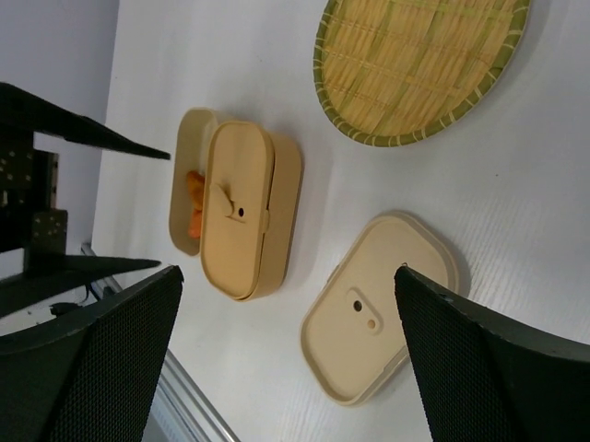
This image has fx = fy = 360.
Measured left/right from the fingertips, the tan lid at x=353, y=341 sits 5.8cm right.
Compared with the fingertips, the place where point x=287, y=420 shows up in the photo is lower.
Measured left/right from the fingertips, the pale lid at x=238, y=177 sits 5.6cm left.
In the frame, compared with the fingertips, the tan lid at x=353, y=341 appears lower.
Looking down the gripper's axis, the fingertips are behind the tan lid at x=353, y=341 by 5.0cm.
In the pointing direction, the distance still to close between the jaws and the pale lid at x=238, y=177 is 20.5cm.
